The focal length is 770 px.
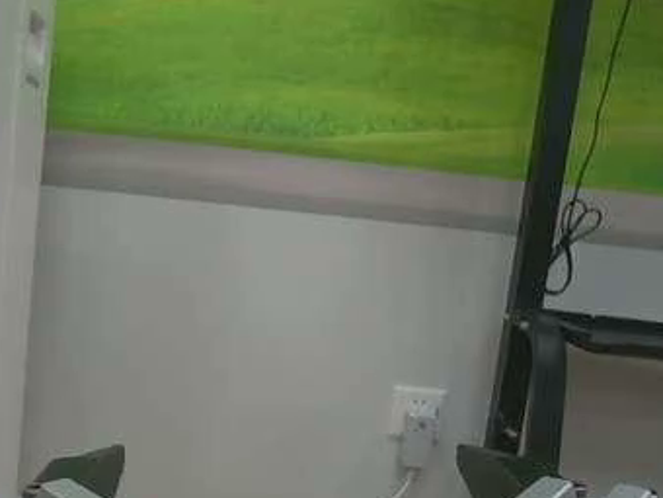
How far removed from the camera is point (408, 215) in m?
1.213

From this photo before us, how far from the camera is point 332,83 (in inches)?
46.39

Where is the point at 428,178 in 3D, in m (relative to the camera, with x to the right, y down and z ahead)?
(0.145, -0.107, 1.211)

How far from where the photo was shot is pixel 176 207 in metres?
1.164

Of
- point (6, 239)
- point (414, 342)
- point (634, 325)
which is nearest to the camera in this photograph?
point (6, 239)

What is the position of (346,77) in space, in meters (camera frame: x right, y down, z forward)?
(0.019, -0.258, 1.180)

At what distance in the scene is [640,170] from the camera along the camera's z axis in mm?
1253

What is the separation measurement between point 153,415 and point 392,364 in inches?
15.32

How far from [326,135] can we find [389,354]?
35.6 centimetres

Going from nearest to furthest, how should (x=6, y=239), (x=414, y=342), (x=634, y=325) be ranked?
(x=6, y=239)
(x=634, y=325)
(x=414, y=342)

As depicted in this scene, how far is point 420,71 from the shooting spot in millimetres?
1194

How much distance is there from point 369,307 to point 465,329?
6.20 inches

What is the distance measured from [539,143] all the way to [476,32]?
21.2cm

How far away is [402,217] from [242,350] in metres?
0.323

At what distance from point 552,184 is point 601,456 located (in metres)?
0.483

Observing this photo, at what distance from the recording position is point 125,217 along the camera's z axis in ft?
3.786

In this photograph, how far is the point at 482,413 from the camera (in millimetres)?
1259

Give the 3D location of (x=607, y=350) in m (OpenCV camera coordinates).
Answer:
(0.341, 0.128, 0.991)

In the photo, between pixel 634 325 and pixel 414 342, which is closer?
pixel 634 325

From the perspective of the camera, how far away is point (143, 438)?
1189mm

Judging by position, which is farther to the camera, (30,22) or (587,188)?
(587,188)

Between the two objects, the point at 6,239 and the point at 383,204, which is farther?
the point at 383,204

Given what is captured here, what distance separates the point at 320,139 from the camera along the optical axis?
3.883 ft
